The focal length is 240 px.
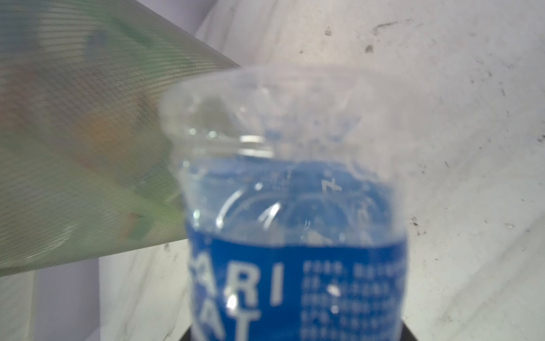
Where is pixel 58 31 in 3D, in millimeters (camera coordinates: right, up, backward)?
(-123, 76, -148)

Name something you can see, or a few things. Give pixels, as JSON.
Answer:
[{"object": "blue-labelled bottle", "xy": [290, 266]}]

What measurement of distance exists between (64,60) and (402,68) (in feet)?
0.785

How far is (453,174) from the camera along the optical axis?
0.541ft

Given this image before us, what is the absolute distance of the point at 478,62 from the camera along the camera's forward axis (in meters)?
0.157

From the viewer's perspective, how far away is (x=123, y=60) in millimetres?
174

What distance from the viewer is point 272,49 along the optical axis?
12.17 inches

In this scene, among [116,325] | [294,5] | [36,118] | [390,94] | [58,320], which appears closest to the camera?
[36,118]

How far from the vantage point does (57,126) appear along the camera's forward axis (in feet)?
0.496

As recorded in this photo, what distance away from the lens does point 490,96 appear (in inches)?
5.97

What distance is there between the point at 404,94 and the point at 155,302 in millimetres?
519

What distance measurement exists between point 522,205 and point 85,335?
36.17 inches

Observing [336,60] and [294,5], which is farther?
[294,5]

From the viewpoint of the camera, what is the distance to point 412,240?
18.2 cm

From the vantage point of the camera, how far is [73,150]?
15.8 cm

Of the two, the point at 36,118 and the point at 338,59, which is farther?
the point at 338,59

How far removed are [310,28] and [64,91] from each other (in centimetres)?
23.1

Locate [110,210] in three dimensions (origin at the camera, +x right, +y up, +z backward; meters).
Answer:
(-0.113, -0.026, -0.183)
